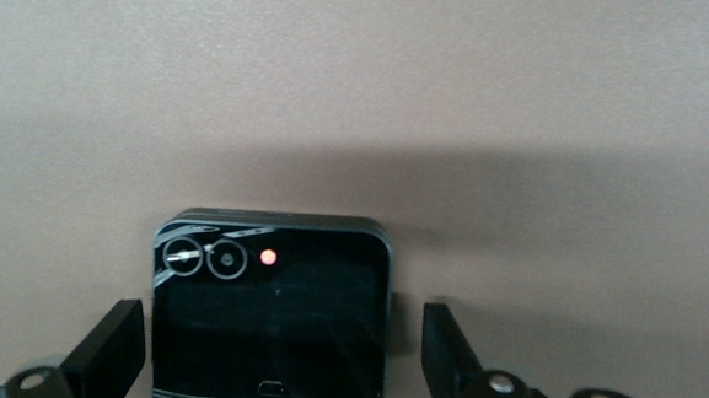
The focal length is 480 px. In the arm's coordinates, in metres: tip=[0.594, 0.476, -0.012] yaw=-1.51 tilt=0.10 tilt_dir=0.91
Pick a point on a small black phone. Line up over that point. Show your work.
Small black phone: pixel (270, 302)
Where the gripper would land: (287, 315)
Offset right in the picture ≈ -0.001 m
Offset up in the picture ≈ 0.014 m
Picture right, in the arm's axes = (cos(yaw), sin(yaw)) = (cos(-1.51), sin(-1.51)) = (0.061, -0.998)
Picture up, in the arm's axes = (-sin(yaw), cos(yaw)) = (0.998, 0.061)
Move = offset right × picture right + offset up × picture up = -0.001 × (0.061, -0.998) + 0.014 × (0.998, 0.061) = (0.014, 0.002) m
New position = tip + move = (0.594, 0.476) + (0.014, 0.002) = (0.608, 0.478) m
Distance to move = √(0.014² + 0.002²) = 0.014 m
Lined up before moving (within 0.02 m)? 0.014 < 0.02, so yes
